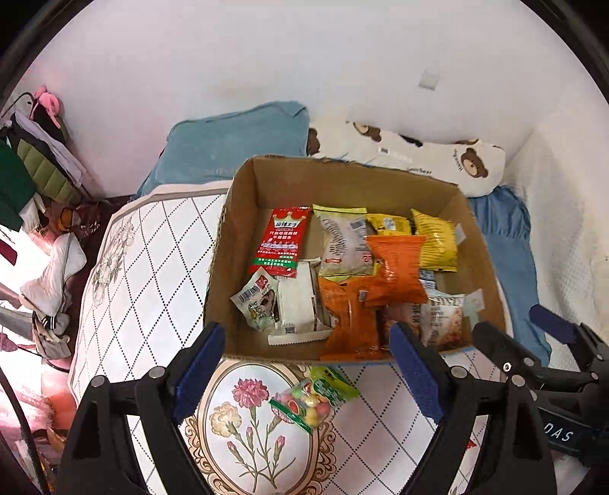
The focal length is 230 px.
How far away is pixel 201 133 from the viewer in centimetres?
92.1

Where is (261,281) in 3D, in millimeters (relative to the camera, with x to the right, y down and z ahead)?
(-55, 27, 271)

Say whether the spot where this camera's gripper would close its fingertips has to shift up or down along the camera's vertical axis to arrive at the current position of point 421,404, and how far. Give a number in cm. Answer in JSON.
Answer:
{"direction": "down", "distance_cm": 2.3}

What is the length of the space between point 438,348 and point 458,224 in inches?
7.80

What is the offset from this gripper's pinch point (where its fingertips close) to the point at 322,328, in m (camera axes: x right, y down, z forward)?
(0.018, 0.050, 0.145)

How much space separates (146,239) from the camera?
1.119 feet

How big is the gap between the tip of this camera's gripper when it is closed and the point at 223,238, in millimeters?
151

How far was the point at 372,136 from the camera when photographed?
92.9cm

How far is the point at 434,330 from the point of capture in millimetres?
267

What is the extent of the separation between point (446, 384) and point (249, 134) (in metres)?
1.081

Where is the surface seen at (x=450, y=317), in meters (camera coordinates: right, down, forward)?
(0.193, 0.080, 0.267)

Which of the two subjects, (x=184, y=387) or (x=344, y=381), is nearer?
(x=184, y=387)

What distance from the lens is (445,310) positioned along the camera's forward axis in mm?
270

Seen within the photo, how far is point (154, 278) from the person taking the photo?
0.314 metres

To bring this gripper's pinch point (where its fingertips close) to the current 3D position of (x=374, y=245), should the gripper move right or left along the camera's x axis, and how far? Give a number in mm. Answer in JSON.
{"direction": "right", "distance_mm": 84}

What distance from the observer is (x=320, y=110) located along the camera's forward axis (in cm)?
92.5

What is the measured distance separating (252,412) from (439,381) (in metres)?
0.275

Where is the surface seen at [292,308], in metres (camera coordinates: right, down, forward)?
(-0.018, 0.059, 0.272)

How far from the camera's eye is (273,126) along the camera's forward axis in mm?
897

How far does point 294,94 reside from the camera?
2.817 ft

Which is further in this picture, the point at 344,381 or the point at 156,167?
the point at 156,167

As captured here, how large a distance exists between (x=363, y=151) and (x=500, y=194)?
79.5cm

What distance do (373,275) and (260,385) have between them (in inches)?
8.28

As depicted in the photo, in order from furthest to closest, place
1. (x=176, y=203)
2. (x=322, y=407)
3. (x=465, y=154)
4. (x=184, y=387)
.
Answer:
(x=465, y=154) → (x=176, y=203) → (x=322, y=407) → (x=184, y=387)

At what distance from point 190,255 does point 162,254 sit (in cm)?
5.7

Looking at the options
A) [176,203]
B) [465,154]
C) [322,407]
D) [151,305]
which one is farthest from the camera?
[465,154]
